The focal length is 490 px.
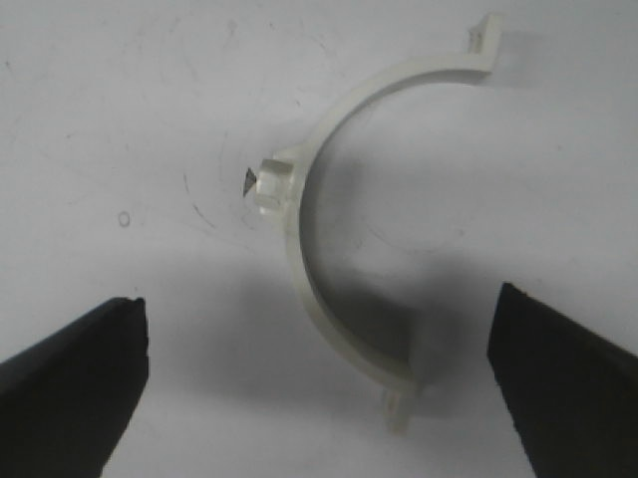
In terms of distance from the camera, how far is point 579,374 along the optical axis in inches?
3.05

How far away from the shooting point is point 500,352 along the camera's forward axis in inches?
4.04

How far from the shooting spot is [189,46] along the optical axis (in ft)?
0.640

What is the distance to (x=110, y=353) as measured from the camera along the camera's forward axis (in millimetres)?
87

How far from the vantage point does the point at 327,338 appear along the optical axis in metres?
0.187

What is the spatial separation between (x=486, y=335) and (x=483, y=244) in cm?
3.6

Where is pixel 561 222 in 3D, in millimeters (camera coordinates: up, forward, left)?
(-2, 193, -95)

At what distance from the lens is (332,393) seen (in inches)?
7.78

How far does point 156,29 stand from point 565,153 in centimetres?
16.9

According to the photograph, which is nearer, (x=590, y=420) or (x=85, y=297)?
(x=590, y=420)

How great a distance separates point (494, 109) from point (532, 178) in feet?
0.102

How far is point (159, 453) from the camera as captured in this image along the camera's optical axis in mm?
200

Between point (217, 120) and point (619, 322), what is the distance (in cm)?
17.8

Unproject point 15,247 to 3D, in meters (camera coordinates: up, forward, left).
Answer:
(-0.012, 0.199, 0.123)

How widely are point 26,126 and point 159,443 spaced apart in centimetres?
13.9

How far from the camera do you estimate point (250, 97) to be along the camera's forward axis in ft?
0.639

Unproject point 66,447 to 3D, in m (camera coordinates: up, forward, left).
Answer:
(-0.034, 0.073, 0.038)

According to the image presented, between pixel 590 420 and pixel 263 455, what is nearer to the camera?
pixel 590 420

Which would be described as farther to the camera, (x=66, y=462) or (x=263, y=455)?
(x=263, y=455)

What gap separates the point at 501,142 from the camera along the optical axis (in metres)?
0.193
